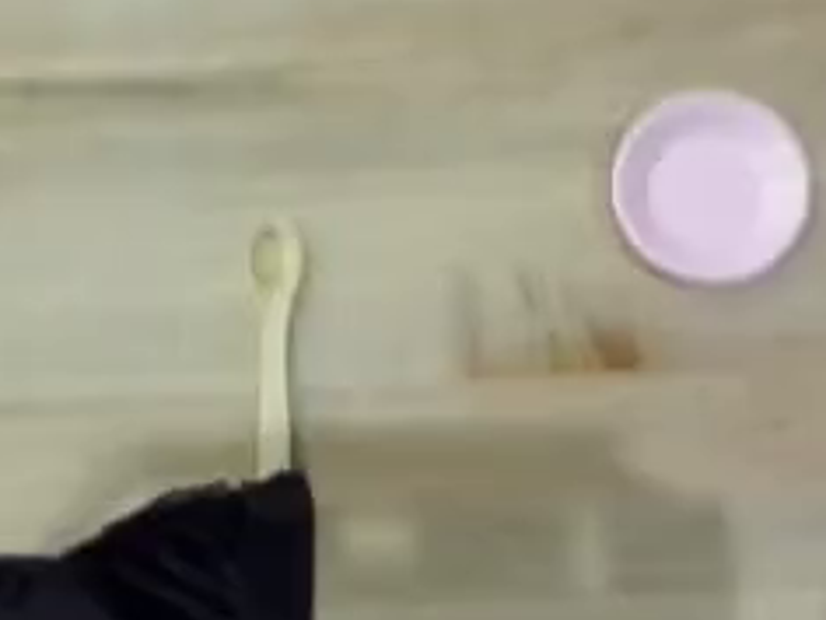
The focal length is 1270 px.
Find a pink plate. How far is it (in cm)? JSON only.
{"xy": [712, 187], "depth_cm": 52.1}
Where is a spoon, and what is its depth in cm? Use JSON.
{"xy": [274, 348], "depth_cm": 52.5}
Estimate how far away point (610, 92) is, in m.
0.533
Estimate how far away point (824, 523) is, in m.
0.513
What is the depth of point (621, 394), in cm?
52.0
